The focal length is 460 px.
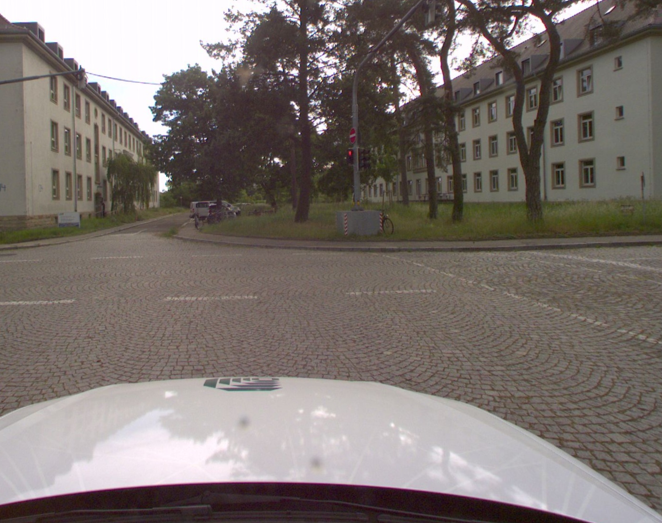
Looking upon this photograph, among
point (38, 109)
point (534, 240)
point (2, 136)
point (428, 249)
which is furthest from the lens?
point (38, 109)

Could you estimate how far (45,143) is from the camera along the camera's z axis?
27.5 meters

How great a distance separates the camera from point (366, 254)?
45.5ft

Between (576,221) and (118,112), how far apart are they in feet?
175

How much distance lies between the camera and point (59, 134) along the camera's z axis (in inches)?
1187

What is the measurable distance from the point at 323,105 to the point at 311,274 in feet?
57.8

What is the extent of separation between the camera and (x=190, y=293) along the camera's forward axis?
7.62m

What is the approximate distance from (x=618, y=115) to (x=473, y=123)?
60.4 ft

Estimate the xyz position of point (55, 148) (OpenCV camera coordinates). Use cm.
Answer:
(-2009, -797, 2974)

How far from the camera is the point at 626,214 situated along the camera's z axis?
1974 cm

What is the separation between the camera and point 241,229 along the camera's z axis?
21201 mm

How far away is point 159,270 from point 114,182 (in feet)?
144

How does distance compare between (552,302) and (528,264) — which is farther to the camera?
(528,264)

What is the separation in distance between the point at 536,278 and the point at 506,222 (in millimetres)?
10234

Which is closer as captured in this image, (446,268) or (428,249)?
(446,268)

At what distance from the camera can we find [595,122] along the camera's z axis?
38125 millimetres

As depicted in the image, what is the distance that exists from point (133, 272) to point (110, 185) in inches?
1682

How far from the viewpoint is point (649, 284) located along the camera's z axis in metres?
9.30

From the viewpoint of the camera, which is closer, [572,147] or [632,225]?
[632,225]

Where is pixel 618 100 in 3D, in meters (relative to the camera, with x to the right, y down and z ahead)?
(19.53, -11.41, 36.25)

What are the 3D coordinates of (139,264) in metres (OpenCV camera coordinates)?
(-4.96, 0.12, 11.20)

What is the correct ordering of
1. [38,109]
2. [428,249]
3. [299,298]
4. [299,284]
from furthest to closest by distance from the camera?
[38,109]
[428,249]
[299,284]
[299,298]

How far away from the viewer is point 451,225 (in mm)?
22138
